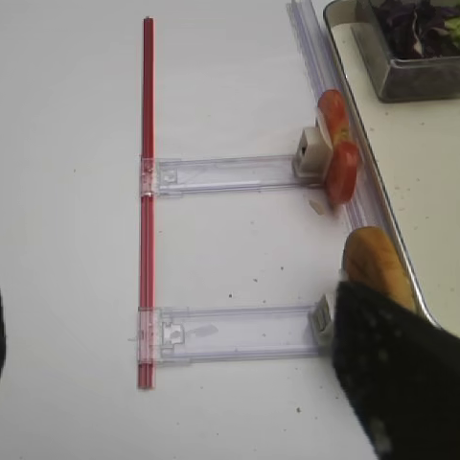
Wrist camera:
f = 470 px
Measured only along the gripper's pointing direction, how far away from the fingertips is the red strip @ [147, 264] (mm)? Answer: About 221 mm
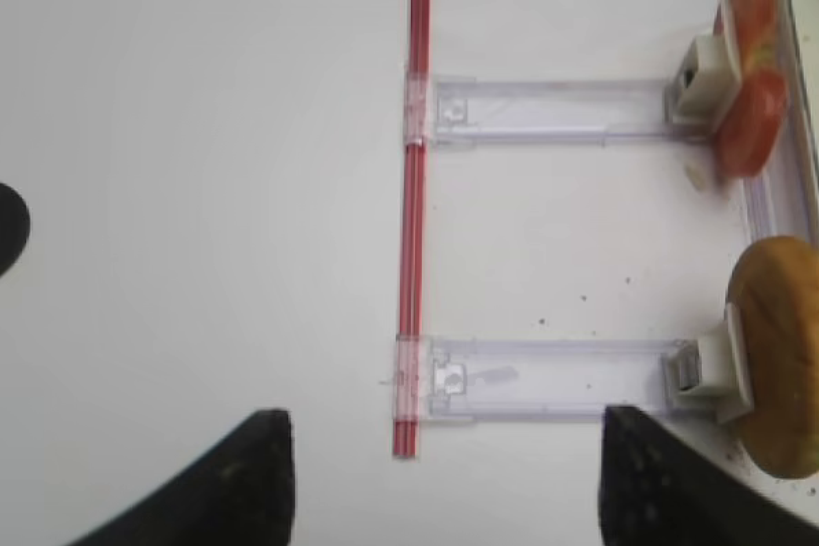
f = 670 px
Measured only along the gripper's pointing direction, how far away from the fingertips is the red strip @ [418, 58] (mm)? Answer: About 280 mm
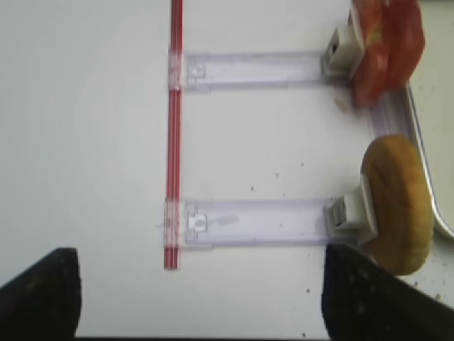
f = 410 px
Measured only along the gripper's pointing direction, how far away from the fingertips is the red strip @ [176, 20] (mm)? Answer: About 304 mm
